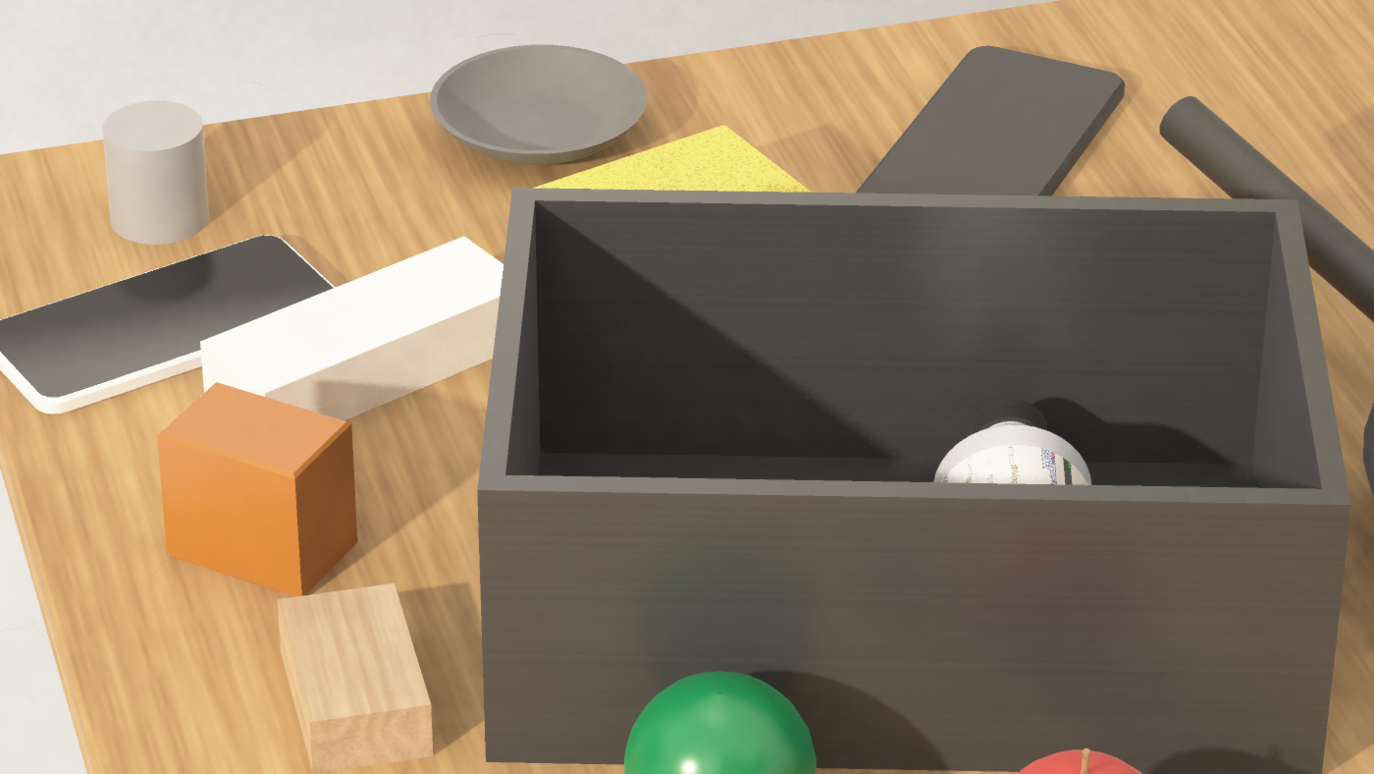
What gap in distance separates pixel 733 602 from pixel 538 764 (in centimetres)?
10.1

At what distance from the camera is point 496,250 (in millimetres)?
1819

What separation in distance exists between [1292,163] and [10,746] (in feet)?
2.632

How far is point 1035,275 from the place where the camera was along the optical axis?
1637 millimetres

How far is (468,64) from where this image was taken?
1.914 m

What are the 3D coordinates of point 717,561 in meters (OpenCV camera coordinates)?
(0.011, 0.061, 1.480)

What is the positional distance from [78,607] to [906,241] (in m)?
0.344

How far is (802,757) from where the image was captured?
1461mm

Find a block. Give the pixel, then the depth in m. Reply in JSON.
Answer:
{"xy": [354, 678], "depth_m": 1.535}

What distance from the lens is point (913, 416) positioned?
65.94 inches

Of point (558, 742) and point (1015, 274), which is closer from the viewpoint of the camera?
point (558, 742)

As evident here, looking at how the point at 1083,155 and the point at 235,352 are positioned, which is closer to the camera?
the point at 235,352

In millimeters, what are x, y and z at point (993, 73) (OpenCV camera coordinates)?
(139, -142, 1930)

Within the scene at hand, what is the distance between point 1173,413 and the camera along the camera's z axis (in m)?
1.671

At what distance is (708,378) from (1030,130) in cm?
28.5

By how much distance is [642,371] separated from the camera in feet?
5.467

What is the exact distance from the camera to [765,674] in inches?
59.34
